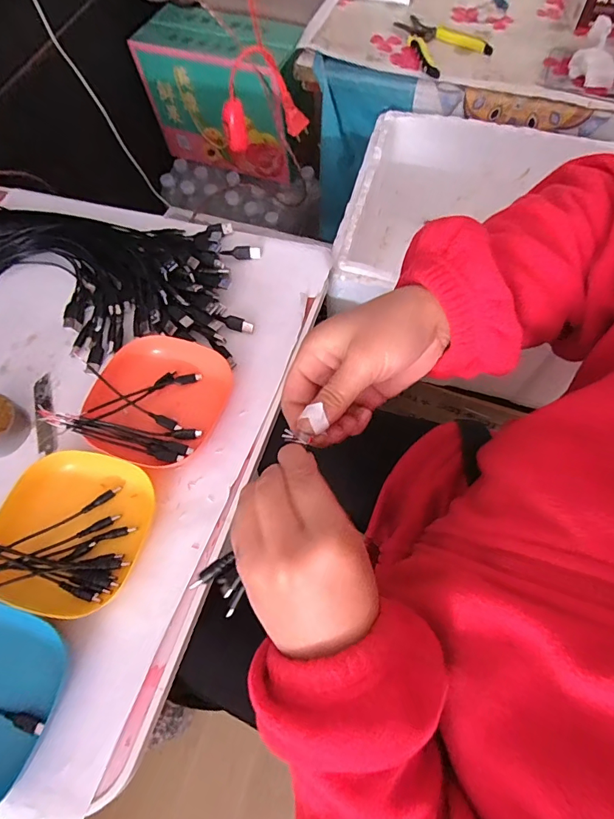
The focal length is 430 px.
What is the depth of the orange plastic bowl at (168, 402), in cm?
45.1
